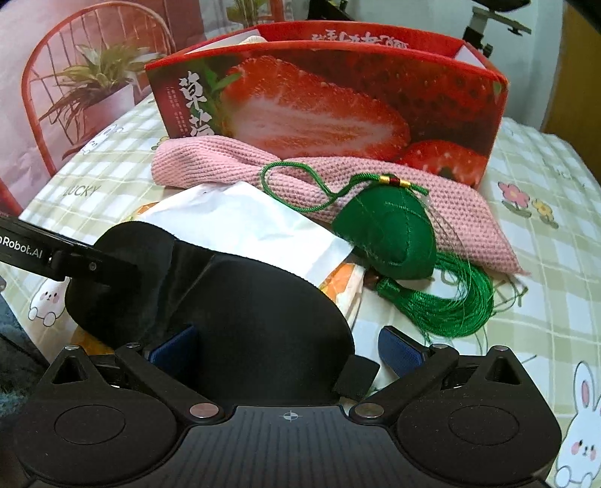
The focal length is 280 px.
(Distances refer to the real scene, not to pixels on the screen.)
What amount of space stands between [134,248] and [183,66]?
0.160 metres

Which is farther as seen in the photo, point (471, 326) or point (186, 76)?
point (186, 76)

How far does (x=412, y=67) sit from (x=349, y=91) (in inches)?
1.86

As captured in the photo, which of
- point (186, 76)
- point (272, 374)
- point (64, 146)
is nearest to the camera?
point (272, 374)

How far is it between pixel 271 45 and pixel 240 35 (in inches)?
8.75

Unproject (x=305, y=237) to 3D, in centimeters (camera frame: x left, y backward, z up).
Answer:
(-1.1, -17.9, 1.6)

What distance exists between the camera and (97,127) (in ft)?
1.617

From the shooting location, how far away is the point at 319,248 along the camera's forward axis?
0.172m

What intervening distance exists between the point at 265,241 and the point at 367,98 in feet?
0.385

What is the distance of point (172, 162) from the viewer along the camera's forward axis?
23.6 centimetres

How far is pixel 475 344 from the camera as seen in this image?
5.46 inches

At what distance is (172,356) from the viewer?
104 millimetres

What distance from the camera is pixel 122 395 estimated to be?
56mm

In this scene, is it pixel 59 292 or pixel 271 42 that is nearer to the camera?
pixel 271 42

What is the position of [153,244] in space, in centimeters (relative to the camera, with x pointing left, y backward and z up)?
(9.3, -17.7, 1.2)

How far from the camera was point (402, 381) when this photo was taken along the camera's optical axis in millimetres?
67

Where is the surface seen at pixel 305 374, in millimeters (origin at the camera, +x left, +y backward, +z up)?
(-9, -130, -55)

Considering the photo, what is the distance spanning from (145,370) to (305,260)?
116mm

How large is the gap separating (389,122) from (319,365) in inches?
6.19

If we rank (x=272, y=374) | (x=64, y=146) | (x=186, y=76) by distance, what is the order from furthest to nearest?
(x=64, y=146), (x=186, y=76), (x=272, y=374)

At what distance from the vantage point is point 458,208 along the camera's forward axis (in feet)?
0.533

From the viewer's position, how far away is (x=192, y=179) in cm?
23.8

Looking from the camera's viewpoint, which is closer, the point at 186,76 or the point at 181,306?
the point at 181,306
